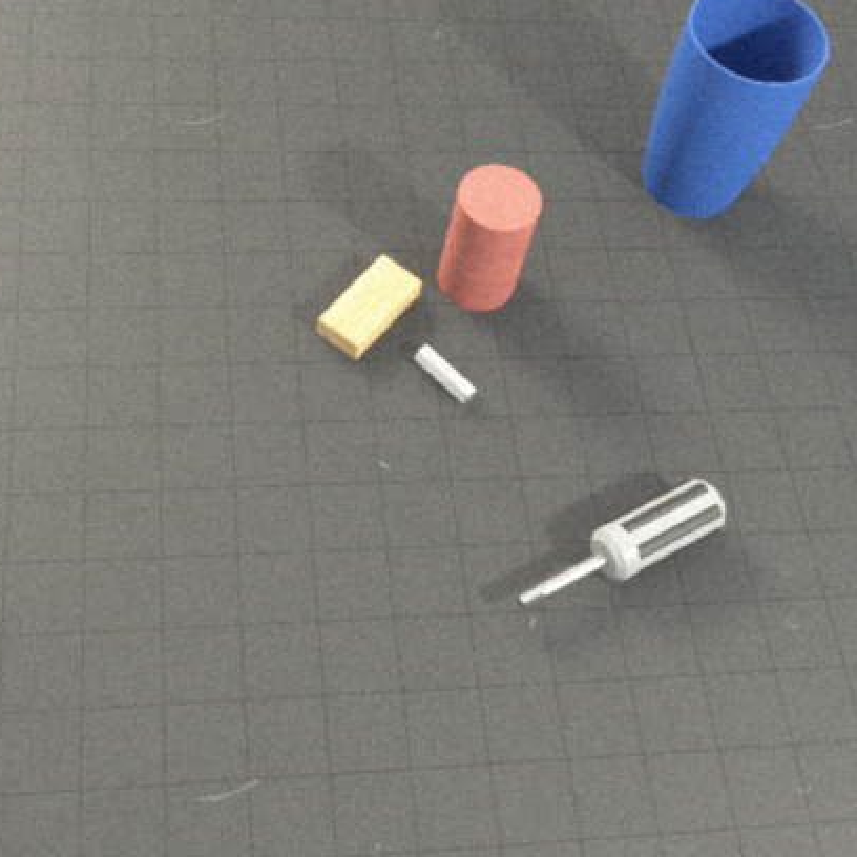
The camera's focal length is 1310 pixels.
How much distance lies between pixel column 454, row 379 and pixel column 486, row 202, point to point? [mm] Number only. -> 78
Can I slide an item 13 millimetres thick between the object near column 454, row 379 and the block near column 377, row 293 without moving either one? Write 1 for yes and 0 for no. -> 1
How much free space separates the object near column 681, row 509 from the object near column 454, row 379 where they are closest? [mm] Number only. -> 83
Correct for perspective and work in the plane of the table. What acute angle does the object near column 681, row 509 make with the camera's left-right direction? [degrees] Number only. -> 32
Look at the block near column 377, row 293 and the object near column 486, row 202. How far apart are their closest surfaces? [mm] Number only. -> 12
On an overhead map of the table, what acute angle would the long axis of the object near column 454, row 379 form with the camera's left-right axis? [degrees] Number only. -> 45
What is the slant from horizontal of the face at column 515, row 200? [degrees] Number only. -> 0
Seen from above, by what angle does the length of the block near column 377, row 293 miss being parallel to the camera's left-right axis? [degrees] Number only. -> 54
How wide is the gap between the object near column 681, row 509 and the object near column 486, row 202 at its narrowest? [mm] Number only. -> 119
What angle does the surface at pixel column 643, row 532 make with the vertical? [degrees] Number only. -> 83
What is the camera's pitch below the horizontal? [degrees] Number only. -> 59
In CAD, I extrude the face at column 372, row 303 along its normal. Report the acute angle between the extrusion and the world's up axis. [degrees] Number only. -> 0
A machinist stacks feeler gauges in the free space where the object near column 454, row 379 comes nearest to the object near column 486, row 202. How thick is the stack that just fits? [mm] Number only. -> 31
